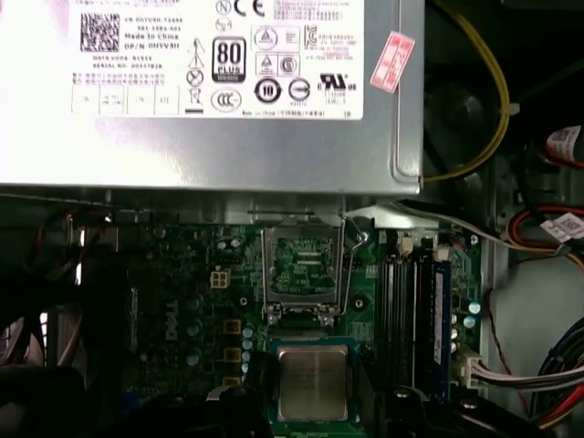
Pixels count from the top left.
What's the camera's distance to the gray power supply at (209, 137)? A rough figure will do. 4in
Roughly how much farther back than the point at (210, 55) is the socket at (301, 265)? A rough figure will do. 6in
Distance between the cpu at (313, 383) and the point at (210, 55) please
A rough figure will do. 5in
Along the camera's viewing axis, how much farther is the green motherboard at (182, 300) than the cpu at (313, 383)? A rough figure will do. 3in
